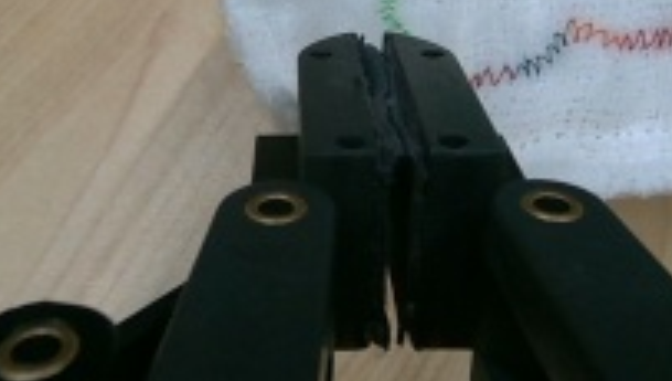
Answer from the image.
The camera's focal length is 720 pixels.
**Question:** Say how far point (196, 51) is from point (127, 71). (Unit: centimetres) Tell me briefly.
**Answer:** roughly 1.7 cm

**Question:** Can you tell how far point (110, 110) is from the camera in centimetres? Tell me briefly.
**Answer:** 16.2 cm from the camera.

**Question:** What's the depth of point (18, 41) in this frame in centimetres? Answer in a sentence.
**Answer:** The depth is 17.0 cm.

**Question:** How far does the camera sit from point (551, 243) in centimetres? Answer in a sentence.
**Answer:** It's 7.1 cm away.

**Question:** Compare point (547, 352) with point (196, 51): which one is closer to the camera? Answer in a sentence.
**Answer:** Pretty sure it's point (547, 352).

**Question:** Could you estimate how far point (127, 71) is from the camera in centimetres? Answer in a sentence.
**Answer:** I'd say 16.7 cm.

